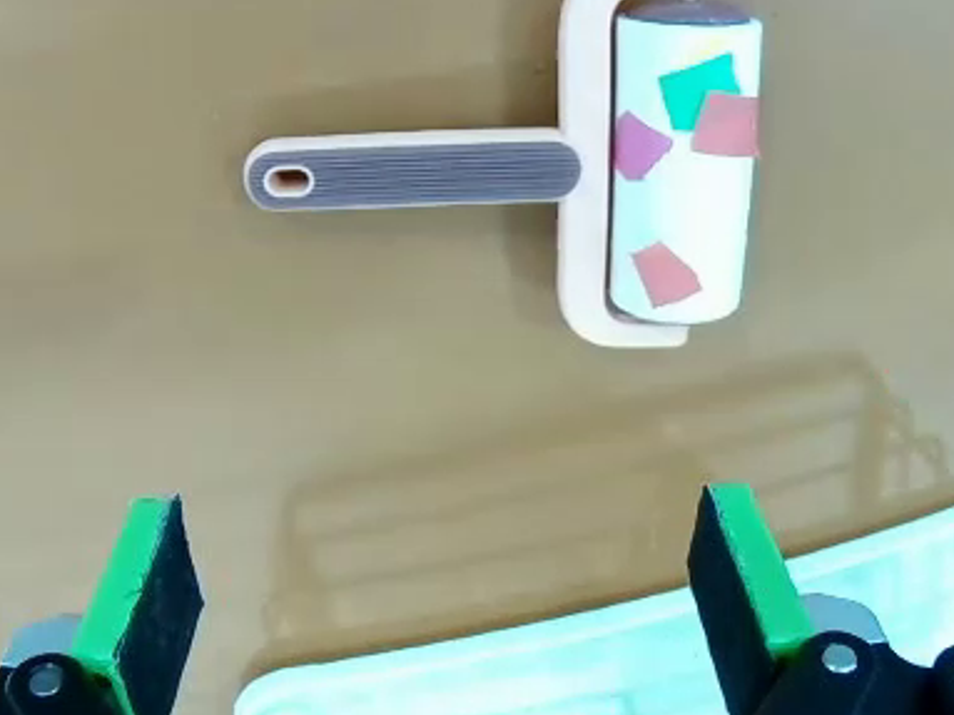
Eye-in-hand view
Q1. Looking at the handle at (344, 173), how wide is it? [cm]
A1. Approximately 2.4 cm.

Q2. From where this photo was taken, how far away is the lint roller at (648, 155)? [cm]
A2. The lint roller at (648, 155) sits about 27.7 cm away.

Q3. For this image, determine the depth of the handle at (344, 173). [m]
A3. Its depth is about 0.292 m.

